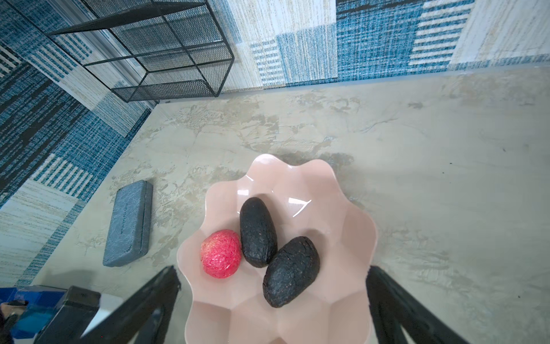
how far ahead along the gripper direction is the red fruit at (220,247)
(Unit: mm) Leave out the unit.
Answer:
119
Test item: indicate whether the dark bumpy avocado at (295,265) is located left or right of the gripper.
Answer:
right
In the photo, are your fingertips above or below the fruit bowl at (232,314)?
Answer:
above
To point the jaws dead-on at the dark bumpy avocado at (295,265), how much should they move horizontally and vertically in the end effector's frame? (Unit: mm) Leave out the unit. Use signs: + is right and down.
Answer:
29, 107
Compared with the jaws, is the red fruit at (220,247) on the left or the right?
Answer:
left
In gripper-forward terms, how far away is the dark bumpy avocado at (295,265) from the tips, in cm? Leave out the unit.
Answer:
9.2
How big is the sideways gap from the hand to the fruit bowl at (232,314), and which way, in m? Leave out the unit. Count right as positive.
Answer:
-0.049
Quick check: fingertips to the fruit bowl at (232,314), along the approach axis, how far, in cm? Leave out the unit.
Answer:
8.0
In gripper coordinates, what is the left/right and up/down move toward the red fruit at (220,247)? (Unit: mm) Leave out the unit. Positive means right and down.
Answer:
-64, 109
